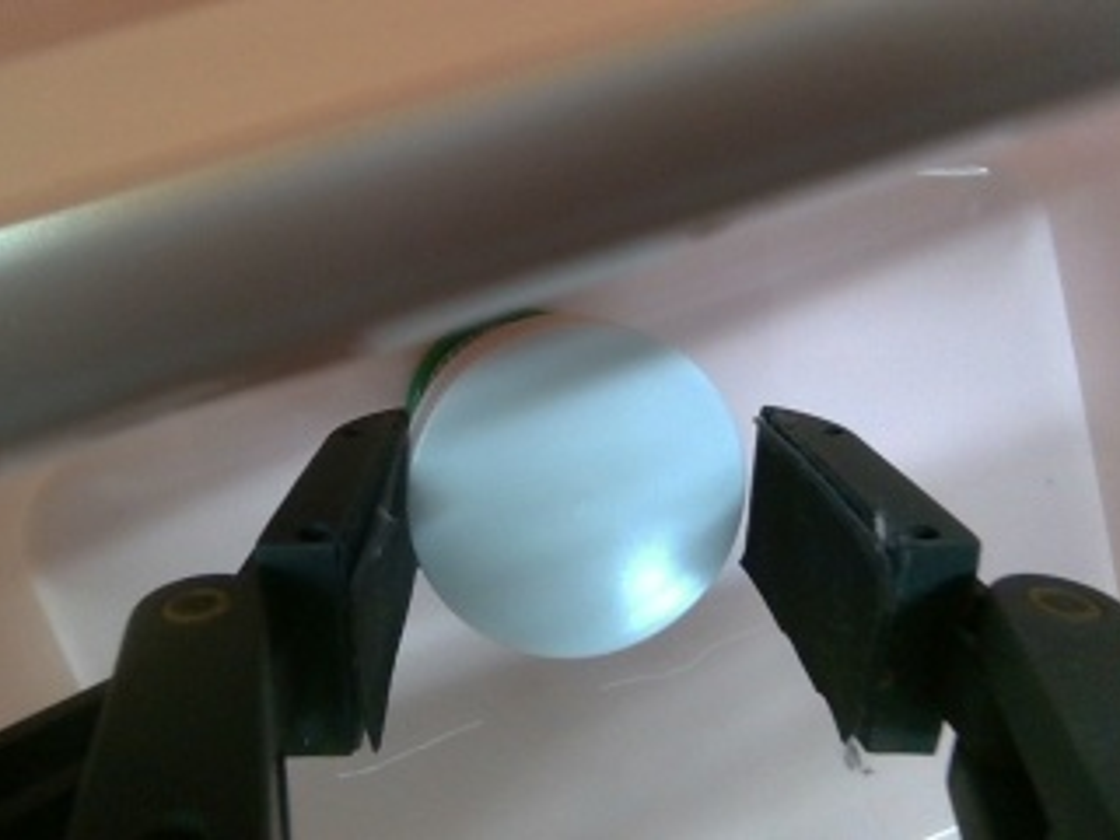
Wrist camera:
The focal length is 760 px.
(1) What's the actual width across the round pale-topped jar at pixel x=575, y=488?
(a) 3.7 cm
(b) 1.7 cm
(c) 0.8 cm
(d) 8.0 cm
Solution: a
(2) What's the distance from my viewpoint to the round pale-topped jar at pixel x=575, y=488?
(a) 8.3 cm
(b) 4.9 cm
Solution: a
